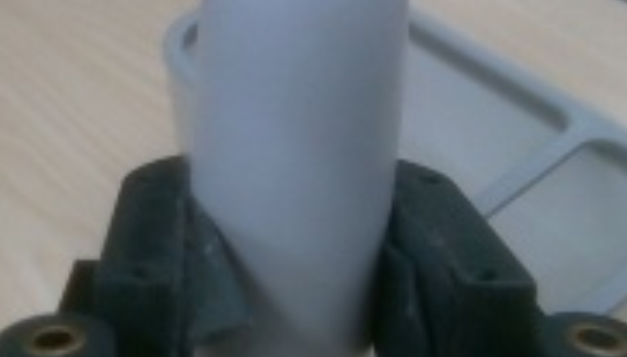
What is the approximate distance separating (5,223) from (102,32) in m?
0.141

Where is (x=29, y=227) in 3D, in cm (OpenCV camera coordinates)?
(-12.3, 2.1, 31.3)

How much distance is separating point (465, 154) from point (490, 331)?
0.599 ft

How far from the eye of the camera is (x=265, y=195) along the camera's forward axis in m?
0.086

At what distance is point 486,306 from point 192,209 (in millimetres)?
36

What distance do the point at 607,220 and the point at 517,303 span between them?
0.137 metres

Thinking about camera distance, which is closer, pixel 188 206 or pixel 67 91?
pixel 188 206

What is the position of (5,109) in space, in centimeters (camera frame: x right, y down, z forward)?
(-15.6, -3.5, 36.3)

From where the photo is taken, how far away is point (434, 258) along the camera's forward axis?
0.082m

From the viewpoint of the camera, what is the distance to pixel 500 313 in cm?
7.6

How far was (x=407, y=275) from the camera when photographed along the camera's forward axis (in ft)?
0.288

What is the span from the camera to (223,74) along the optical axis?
0.084 metres

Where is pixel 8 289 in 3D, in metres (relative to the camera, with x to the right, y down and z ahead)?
(-0.123, 0.045, 0.292)

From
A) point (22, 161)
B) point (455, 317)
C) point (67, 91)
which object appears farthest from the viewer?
point (67, 91)

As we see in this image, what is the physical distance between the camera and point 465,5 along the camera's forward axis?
1.471 ft

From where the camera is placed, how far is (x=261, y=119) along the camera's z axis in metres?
0.083

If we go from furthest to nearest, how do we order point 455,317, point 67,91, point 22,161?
1. point 67,91
2. point 22,161
3. point 455,317

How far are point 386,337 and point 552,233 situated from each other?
114mm

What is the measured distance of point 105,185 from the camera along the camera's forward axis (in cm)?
33.2

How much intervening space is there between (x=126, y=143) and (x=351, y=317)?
0.905 ft

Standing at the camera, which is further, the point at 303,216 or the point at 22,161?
the point at 22,161

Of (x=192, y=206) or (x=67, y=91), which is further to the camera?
(x=67, y=91)

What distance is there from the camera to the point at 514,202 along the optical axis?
0.198 metres
